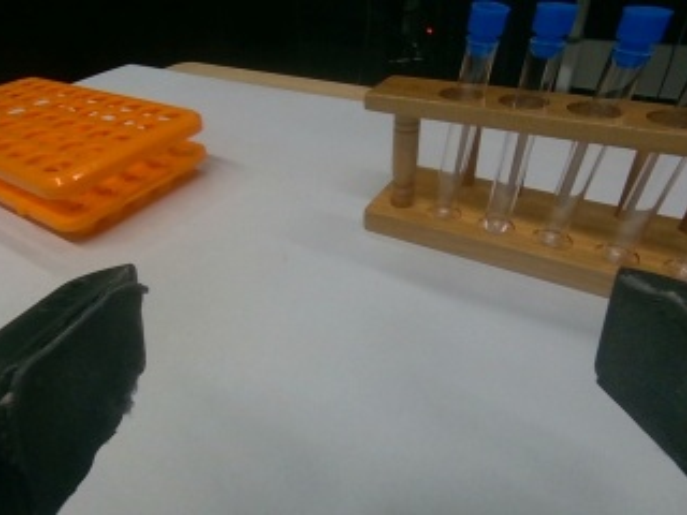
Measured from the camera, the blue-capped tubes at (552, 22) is 19.7 centimetres away.
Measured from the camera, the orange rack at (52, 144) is 30.4 centimetres away.
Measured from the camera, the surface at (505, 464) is 17.0 centimetres away.
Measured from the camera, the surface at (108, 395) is 7.3 centimetres away.
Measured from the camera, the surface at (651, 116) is 20.3 centimetres away.
